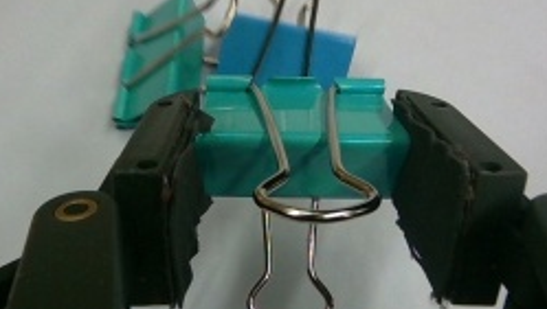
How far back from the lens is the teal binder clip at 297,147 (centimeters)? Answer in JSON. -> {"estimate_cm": 8.3}
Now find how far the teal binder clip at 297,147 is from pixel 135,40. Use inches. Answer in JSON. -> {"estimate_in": 3.9}
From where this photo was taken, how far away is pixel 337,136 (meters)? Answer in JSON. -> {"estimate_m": 0.083}
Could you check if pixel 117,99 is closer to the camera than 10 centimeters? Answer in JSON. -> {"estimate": false}
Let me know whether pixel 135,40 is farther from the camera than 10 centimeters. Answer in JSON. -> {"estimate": true}
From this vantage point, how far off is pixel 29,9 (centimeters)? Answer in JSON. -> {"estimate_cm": 16.8}
